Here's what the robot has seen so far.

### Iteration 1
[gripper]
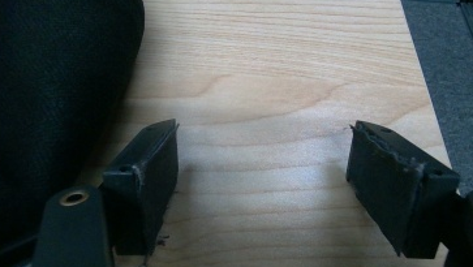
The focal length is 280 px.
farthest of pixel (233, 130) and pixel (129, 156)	Pixel (233, 130)

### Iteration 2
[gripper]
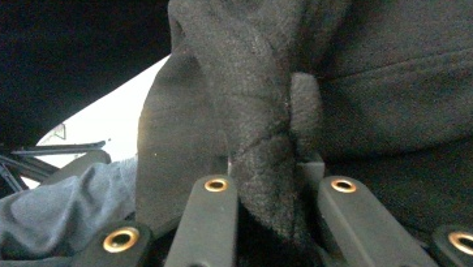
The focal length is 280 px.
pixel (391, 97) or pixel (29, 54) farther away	Pixel (29, 54)
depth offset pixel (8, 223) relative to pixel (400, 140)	28.3 centimeters

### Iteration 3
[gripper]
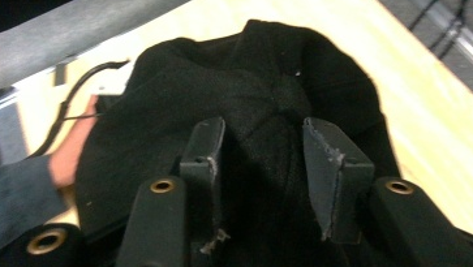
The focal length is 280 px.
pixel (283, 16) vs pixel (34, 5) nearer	Pixel (283, 16)
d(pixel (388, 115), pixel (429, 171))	8.6 centimeters
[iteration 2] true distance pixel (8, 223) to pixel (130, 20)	99.4 centimeters
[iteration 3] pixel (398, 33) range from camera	42.5 centimeters
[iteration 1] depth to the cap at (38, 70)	8.7 centimeters
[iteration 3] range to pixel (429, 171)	35.5 centimeters
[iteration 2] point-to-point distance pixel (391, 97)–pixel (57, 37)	130.8 centimeters
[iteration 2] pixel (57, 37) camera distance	112.3 centimeters
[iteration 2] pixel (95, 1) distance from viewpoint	107.4 centimeters
